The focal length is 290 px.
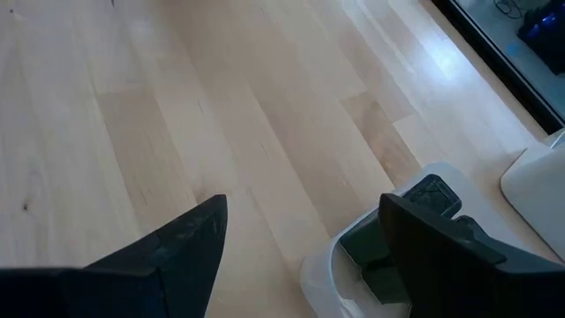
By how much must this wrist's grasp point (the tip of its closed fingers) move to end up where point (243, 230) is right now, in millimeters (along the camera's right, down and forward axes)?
(-43, 40, 132)

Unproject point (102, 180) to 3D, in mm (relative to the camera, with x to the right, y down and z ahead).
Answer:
(-145, 17, 230)

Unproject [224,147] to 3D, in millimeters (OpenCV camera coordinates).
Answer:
(-53, -11, 268)

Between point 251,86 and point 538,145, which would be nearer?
point 251,86

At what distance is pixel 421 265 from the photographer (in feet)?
0.294

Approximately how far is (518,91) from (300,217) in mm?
394

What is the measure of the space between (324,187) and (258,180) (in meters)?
0.064

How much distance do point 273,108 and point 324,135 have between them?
0.061 metres

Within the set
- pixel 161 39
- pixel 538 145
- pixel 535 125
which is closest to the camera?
pixel 161 39

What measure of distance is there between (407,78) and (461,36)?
16.1cm

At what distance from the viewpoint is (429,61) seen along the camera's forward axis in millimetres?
397

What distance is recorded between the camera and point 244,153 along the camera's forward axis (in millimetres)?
271

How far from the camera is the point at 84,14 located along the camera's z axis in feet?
0.962

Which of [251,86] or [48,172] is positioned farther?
[251,86]

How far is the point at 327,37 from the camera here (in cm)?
36.7

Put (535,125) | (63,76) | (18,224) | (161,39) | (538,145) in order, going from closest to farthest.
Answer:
(18,224) → (63,76) → (161,39) → (538,145) → (535,125)

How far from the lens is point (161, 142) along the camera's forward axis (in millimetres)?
255

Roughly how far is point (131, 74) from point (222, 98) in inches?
3.51

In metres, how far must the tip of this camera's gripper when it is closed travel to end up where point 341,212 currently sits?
0.169

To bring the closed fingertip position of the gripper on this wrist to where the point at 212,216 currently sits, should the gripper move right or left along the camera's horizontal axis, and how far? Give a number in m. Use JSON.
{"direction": "left", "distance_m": 0.031}

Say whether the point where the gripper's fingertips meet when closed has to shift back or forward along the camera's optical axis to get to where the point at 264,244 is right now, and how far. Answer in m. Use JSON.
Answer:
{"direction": "forward", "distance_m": 0.131}

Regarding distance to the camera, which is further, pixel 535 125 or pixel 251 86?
pixel 535 125

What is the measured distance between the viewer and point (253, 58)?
322mm

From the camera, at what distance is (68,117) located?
0.245 m

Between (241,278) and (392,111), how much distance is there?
0.250 m

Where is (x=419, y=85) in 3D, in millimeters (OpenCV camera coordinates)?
(179, -97, 371)

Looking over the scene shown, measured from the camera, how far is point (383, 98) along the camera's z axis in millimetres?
345
